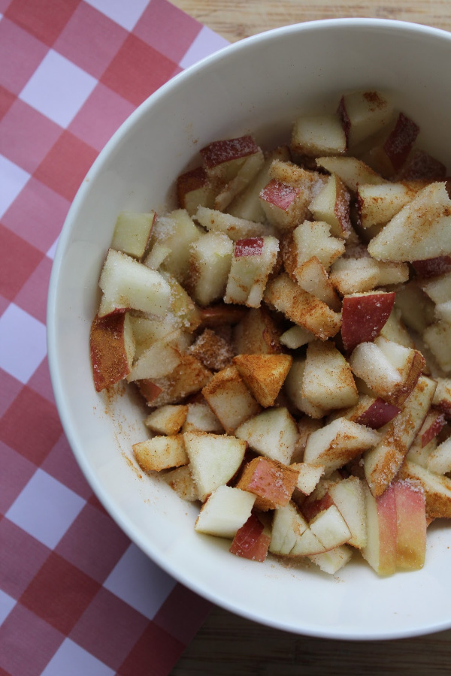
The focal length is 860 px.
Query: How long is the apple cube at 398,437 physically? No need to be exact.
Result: around 0.04 meters
